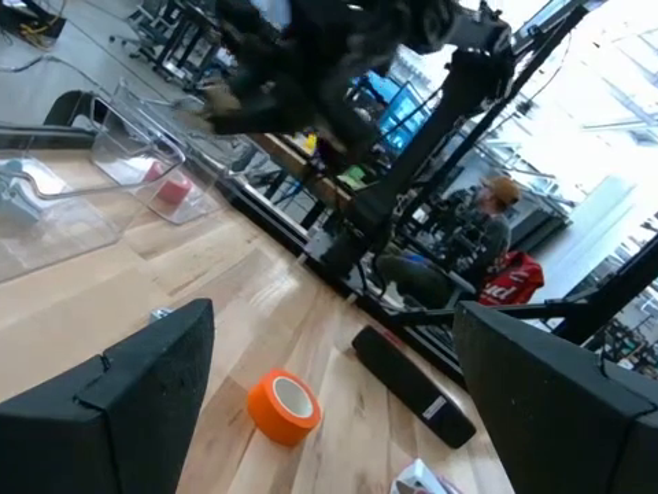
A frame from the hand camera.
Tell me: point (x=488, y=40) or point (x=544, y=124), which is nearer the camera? Point (x=488, y=40).
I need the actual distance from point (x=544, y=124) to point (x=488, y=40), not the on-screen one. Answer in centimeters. 494.6 centimeters.
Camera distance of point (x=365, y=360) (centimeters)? 61.5 centimeters.
